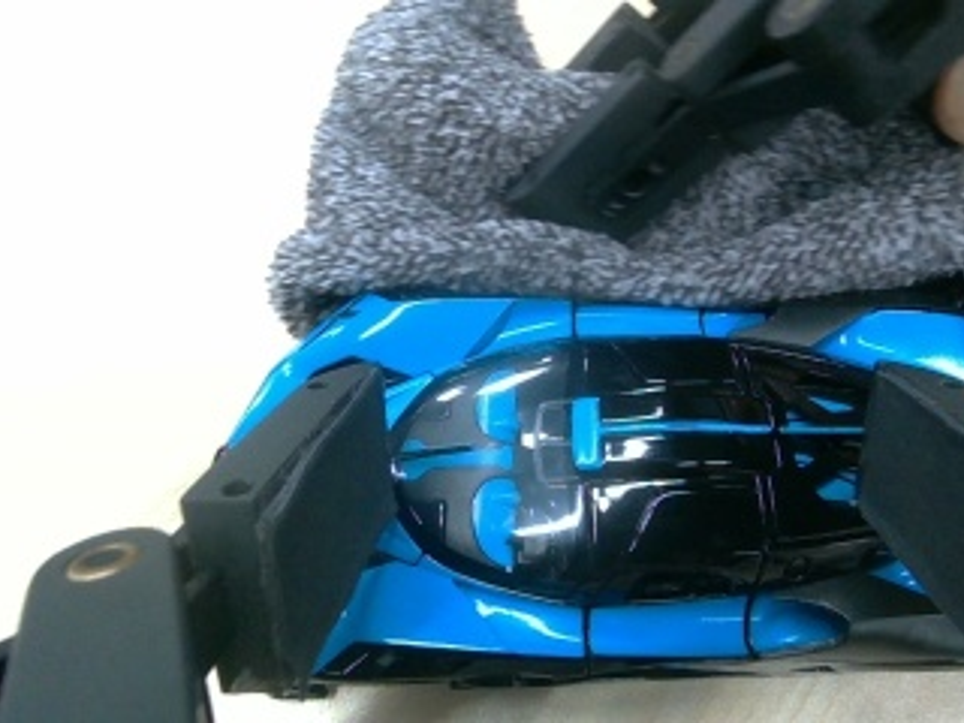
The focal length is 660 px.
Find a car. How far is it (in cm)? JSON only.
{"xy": [628, 537], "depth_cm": 9.5}
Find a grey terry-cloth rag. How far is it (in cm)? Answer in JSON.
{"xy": [845, 209], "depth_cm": 12.2}
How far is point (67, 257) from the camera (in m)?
0.147
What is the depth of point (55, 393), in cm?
13.1
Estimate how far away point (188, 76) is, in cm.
17.9
